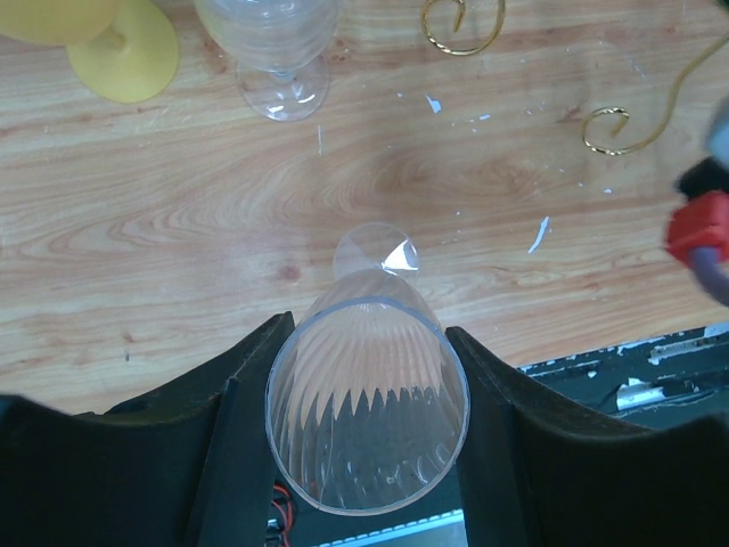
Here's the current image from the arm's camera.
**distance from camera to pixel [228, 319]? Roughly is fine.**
35 cm

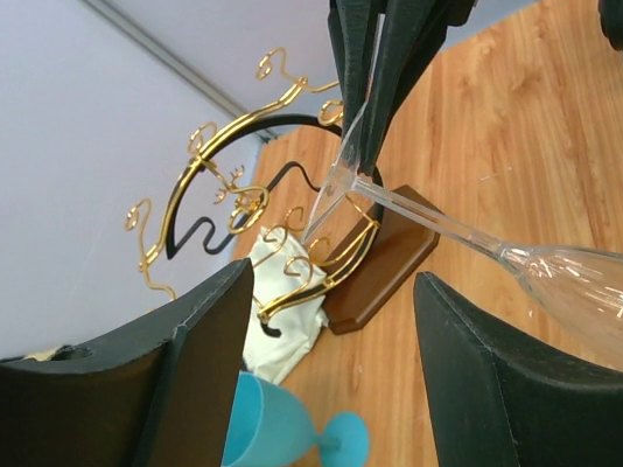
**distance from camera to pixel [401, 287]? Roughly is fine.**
58 cm

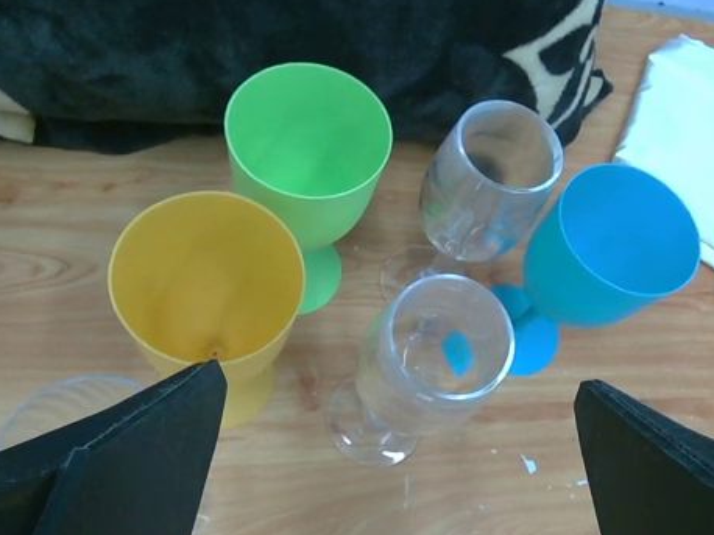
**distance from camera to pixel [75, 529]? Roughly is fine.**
9 cm

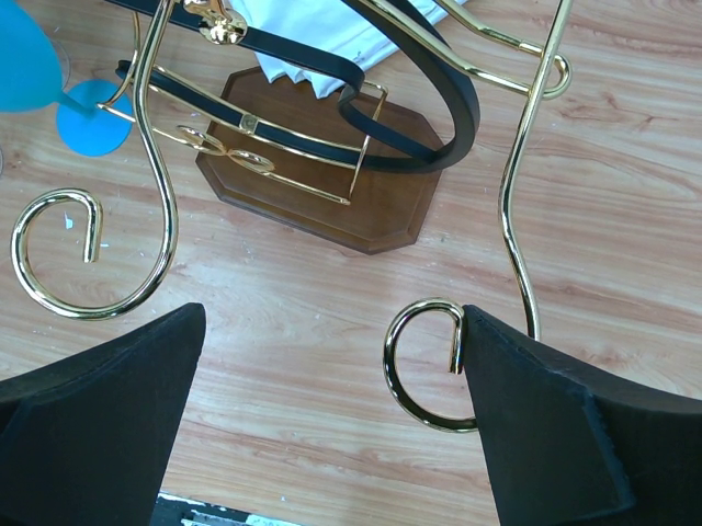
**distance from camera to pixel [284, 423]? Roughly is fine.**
39 cm

